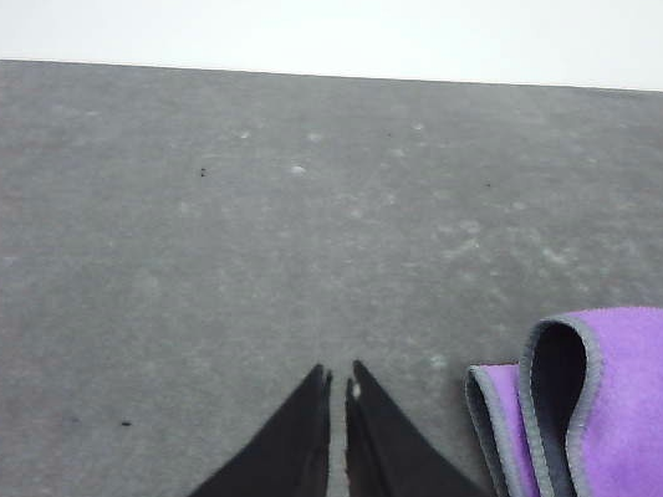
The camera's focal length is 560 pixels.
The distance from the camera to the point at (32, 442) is twenty-four centimetres.
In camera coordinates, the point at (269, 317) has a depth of thirty-two centimetres.
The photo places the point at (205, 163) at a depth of forty-eight centimetres.
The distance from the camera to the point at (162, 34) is sixty-seven centimetres.
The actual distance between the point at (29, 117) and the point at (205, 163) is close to nineteen centimetres.
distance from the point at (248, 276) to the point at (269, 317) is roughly four centimetres
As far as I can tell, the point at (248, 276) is thirty-five centimetres from the camera.
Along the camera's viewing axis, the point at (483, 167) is fifty-one centimetres out.
